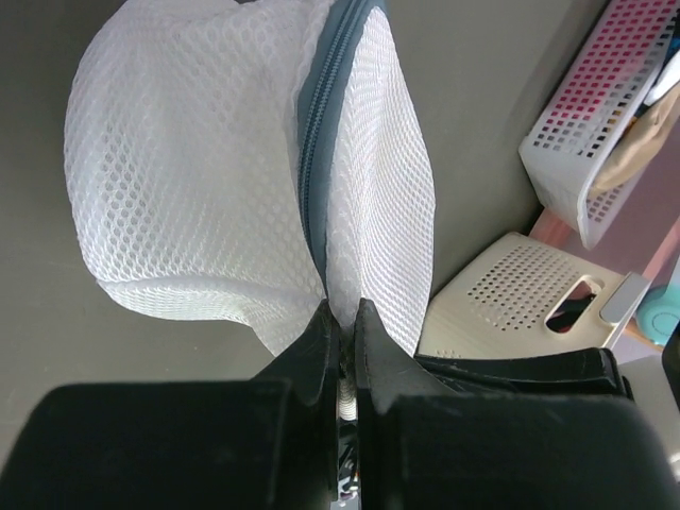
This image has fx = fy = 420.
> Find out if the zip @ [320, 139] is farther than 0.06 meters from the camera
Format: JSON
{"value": true}
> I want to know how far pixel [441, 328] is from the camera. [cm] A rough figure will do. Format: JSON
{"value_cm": 54}
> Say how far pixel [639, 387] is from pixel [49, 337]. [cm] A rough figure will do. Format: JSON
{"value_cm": 31}
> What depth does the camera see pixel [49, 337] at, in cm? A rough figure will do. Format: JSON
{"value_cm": 22}
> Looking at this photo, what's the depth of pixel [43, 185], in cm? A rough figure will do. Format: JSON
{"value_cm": 19}
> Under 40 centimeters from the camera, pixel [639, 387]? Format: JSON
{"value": true}
